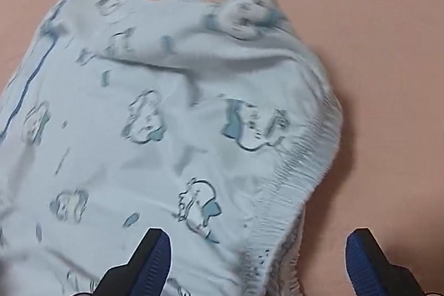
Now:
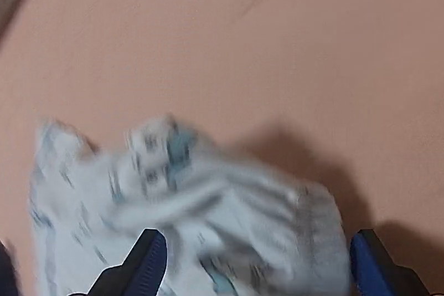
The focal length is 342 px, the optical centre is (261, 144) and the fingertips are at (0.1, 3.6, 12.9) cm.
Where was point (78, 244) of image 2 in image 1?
[80, 63]
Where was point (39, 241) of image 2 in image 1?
[37, 49]
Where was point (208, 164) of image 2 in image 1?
[288, 38]
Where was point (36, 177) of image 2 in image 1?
out of view
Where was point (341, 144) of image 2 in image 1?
[356, 88]
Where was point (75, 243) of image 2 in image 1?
[75, 61]
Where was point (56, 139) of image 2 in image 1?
out of view
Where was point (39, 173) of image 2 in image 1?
out of view
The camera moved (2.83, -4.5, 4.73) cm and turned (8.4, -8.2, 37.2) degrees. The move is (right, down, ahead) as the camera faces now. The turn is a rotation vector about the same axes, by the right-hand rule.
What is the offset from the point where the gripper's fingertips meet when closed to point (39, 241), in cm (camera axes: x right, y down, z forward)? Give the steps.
In image 1: (37, 49)
Lens distortion: large, but it has little effect on this depth
With the camera's turn undone = (37, 49) rotated by (-8.4, 8.2, -37.2) degrees = (103, 230)
Shift in x = 103 - 39 = 64 px
Pixels from centre = 103 - 261 = -158 px
Depth = (focal length * move right - pixels from centre * move ahead) / shift = (342 * 2.83 - (-158) * 4.73) / 64 = (967.86 - (-747.34)) / 64 = 1715.2 / 64 = 26.8 cm
Right of the camera ≈ -21.2 cm
Down from the camera ≈ 9.3 cm
Offset = (right, down, depth) - fingertips = (-21.2, 9.3, 26.8) - (0.1, 3.6, 12.9) = (-21.3, 5.7, 13.9) cm
Is that point where the fingertips would close? no
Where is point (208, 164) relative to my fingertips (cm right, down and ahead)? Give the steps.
In image 1: (288, 38)
Lens distortion: small
With the camera's turn undone = (288, 38) rotated by (-8.4, 8.2, -37.2) degrees = (280, 77)
Shift in y = 77 - 164 = -87 px
Pixels from centre = 77 - 144 = -67 px
Depth = (focal length * move down - pixels from centre * move ahead) / shift = (342 * (-4.5) - (-67) * 4.73) / (-87) = (-1539 - (-316.91)) / (-87) = -1222.09 / (-87) = 14.0 cm
Right of the camera = (x - centre x) * depth / focal length = (208 - 261) * 14.0 / 342 = -2.2 cm
Down from the camera = (y - centre y) * depth / focal length = (164 - 144) * 14.0 / 342 = 0.8 cm
Offset = (right, down, depth) - fingertips = (-2.2, 0.8, 14.0) - (0.1, 3.6, 12.9) = (-2.3, -2.8, 1.1) cm
Is that point where the fingertips would close? no
